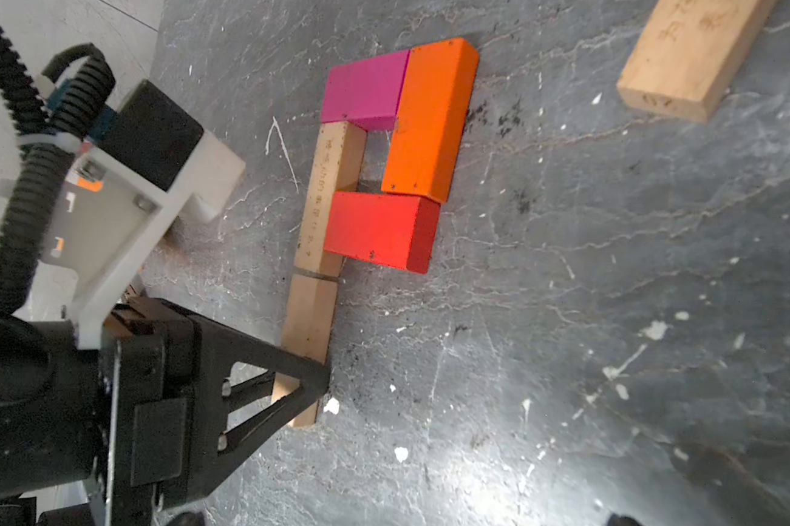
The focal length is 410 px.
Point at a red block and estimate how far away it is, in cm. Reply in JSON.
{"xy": [381, 228], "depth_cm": 18.8}
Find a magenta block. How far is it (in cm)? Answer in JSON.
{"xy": [365, 84], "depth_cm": 20.5}
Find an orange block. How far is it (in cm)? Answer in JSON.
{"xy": [441, 64], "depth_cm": 17.3}
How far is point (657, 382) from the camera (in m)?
0.12
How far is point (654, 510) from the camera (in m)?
0.12
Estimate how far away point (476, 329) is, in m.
0.17
